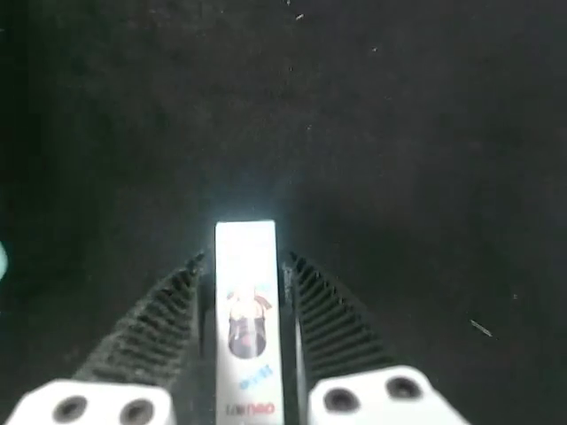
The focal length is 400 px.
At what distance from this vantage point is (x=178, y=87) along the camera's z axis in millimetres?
158

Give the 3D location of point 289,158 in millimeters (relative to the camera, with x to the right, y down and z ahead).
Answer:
(0, -22, 161)

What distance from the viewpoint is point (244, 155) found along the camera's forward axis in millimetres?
159

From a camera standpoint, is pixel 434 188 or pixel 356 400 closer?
pixel 356 400

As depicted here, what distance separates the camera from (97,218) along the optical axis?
0.15 metres

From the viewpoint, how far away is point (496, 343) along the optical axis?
0.17m

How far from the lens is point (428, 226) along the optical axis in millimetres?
165

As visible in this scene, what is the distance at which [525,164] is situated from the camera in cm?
16.9

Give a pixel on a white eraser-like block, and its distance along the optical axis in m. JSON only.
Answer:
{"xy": [245, 310], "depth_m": 0.121}

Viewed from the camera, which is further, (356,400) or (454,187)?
(454,187)

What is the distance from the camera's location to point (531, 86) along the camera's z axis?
17.1cm

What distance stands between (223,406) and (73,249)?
0.278 ft

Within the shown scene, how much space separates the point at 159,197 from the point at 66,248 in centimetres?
3.9

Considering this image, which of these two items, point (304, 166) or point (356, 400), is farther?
point (304, 166)

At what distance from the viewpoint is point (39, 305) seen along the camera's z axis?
151 mm

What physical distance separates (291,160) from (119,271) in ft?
0.26

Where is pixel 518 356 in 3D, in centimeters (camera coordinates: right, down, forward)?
(9.6, 6.0, 16.7)

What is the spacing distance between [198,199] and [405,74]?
99mm
